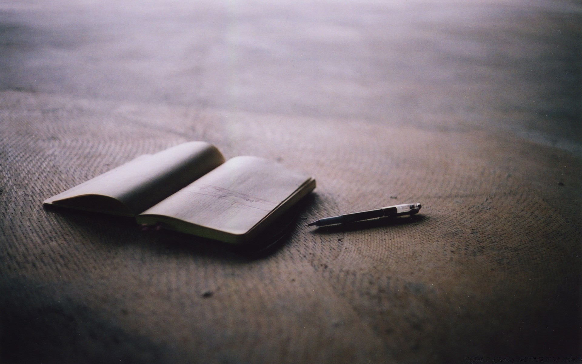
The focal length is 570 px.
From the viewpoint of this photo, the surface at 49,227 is 23.7 inches away.
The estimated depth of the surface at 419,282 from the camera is 21.1 inches.
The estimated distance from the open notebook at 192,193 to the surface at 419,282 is 10.2 inches.
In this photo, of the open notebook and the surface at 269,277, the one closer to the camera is the surface at 269,277.
